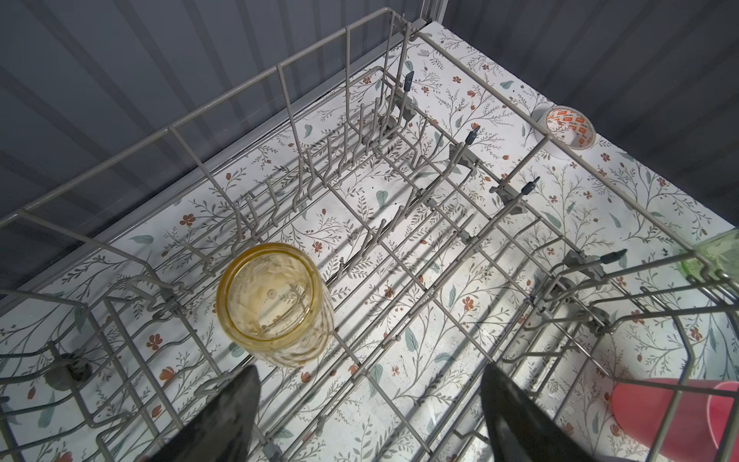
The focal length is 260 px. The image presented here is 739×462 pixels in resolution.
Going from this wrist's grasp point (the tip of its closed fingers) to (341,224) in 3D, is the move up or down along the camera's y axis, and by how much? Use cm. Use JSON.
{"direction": "up", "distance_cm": 6.0}

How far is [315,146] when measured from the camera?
0.420 metres

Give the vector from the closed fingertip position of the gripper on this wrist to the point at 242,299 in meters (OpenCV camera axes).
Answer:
(-0.073, -0.014, 0.056)

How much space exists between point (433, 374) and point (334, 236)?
207mm

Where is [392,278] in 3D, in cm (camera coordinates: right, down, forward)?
(3.0, 6.0, 35.0)

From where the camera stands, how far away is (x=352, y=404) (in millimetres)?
294

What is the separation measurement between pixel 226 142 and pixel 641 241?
26.59 inches

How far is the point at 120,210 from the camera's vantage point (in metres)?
0.369

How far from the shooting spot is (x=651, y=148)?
1.557 ft

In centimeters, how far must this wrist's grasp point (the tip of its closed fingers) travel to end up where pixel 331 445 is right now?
25.1

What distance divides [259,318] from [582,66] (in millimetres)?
644

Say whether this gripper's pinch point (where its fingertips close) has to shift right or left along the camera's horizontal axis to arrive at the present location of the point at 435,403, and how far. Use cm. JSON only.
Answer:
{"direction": "right", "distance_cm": 7.7}

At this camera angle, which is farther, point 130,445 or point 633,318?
point 633,318

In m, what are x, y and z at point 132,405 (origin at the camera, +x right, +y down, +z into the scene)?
(-0.258, 0.177, 0.280)

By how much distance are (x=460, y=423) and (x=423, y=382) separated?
0.056 m

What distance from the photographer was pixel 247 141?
42.1 cm

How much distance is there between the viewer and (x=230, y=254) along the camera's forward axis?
1.124 ft

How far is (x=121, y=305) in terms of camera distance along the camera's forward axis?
31.4 cm

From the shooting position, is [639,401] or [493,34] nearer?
[639,401]

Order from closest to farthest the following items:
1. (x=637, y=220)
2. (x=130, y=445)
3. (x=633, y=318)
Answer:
1. (x=130, y=445)
2. (x=633, y=318)
3. (x=637, y=220)

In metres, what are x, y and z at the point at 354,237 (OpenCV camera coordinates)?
(-0.022, 0.009, 0.368)

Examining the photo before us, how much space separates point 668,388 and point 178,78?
1.987 ft

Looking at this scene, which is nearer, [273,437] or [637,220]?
[273,437]

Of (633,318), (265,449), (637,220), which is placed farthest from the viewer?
(637,220)

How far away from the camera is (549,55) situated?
49.7cm

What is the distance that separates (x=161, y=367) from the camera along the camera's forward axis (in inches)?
11.62

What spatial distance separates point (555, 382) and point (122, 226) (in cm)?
59.3
